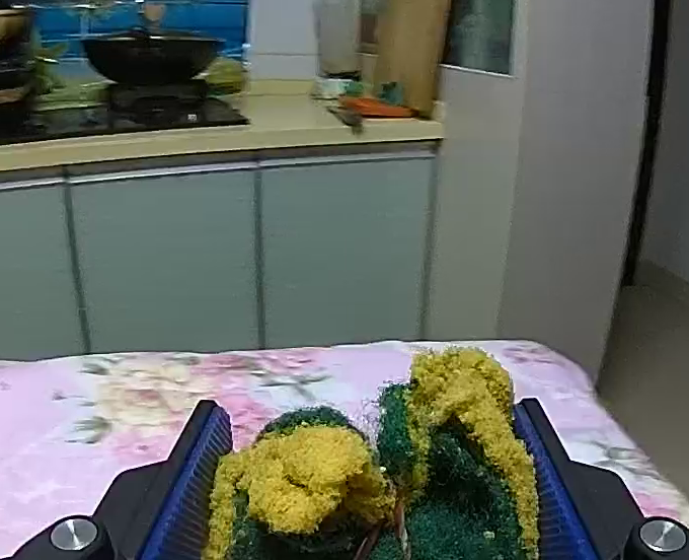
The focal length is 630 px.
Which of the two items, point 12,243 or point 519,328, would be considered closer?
point 12,243

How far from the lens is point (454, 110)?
1208mm

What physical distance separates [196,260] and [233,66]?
659 millimetres

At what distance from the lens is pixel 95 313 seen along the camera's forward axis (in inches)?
45.35

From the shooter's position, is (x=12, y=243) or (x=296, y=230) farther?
(x=296, y=230)

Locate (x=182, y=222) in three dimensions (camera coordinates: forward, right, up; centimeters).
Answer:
(114.9, -30.5, 10.7)

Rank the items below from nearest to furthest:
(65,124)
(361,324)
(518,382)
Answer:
(518,382) → (65,124) → (361,324)

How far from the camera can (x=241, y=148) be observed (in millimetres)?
1143

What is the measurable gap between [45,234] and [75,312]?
0.548 ft

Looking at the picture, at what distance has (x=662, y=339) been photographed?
79.32 inches

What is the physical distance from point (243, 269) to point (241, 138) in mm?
260

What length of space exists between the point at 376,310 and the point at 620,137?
64.2cm

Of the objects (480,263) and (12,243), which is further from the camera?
(480,263)

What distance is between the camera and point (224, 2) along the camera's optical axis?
4.993 feet

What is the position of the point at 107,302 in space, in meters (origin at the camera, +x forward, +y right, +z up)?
(1.153, -0.459, -0.046)

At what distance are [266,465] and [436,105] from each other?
1242mm

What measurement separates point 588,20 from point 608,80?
124 millimetres

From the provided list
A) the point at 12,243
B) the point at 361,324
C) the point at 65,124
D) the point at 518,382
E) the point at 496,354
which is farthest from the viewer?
the point at 361,324

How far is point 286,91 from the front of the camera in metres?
1.623

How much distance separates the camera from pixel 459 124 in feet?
3.928

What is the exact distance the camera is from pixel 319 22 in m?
1.593

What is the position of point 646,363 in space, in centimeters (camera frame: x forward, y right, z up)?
(186.2, 98.4, -27.9)

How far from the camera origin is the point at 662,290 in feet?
7.839
